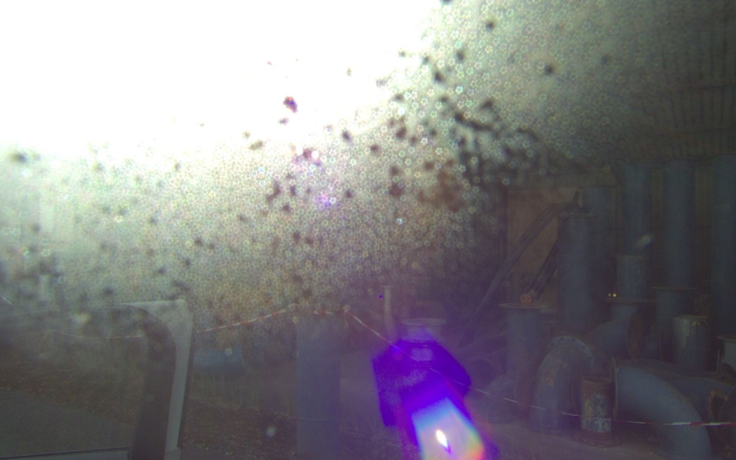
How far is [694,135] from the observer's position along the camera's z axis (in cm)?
1389

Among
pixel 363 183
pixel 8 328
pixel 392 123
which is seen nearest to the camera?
pixel 8 328

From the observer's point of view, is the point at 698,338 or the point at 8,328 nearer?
the point at 698,338

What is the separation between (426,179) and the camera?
66.0 feet

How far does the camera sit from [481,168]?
18.4 metres

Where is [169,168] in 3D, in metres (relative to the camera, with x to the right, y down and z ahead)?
(-7.55, -2.26, 20.30)

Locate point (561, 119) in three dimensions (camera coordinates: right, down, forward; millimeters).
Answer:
(4743, -2599, 13416)

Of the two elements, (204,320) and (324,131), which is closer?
(204,320)

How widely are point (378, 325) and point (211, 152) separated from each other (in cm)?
1243

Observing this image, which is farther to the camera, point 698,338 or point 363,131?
point 363,131

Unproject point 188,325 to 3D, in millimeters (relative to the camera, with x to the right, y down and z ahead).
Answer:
(-2347, 1193, 6927)

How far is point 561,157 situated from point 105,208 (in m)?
12.6

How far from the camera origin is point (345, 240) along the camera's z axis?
1785 centimetres

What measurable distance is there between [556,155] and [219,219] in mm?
12183

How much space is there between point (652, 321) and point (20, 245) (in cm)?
1028

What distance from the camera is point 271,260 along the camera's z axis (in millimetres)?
11955

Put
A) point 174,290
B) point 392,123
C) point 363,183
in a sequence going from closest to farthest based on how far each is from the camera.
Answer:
1. point 174,290
2. point 392,123
3. point 363,183

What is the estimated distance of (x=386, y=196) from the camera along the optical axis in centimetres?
1921

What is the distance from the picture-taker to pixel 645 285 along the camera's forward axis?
6.24m

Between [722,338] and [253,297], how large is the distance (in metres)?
5.56

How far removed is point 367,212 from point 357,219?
0.53m

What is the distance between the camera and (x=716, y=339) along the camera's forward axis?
607 centimetres

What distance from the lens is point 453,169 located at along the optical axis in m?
18.7
